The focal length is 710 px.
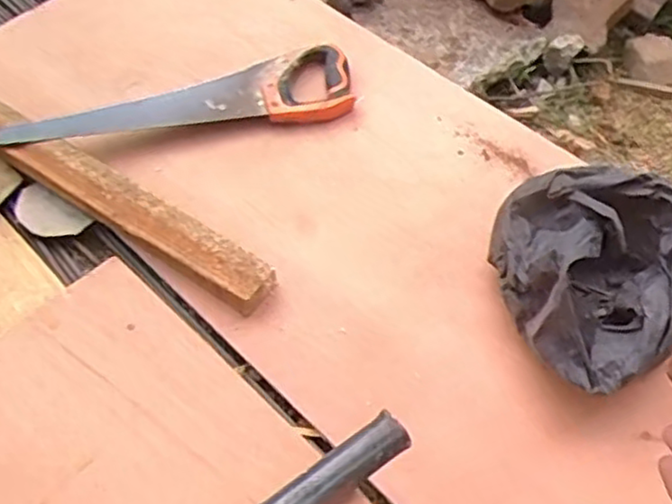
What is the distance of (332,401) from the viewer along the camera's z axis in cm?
78.0

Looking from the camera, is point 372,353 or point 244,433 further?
point 372,353

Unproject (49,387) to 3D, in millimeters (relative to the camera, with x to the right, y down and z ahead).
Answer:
(-189, 89, 481)

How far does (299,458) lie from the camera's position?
44.3 cm

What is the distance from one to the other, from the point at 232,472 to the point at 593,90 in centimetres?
97.1

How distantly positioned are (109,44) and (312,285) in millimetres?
486

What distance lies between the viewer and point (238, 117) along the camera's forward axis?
0.98m

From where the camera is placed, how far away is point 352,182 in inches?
35.95

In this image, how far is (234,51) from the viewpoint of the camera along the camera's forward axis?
3.509 feet

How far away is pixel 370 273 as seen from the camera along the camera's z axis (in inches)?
33.30

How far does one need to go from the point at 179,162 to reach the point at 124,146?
0.08m

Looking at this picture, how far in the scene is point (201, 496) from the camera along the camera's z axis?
1.446ft

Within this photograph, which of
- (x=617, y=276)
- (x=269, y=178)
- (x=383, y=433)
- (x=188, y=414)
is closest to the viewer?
(x=383, y=433)

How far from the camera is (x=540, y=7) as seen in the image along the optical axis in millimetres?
1220

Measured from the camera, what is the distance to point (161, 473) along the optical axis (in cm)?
45.1

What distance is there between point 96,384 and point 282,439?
0.433ft

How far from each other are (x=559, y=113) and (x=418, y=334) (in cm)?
53.4

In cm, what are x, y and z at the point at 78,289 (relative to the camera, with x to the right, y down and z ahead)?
(-18.9, 2.8, 53.4)

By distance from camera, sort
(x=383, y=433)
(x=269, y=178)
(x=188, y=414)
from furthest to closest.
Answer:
(x=269, y=178) > (x=188, y=414) > (x=383, y=433)

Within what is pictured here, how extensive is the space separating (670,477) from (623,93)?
3.140 ft

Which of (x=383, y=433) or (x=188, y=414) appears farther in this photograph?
(x=188, y=414)

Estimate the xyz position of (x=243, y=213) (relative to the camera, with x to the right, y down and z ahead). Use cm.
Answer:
(-11.3, -4.8, 87.8)

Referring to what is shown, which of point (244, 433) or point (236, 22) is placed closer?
point (244, 433)
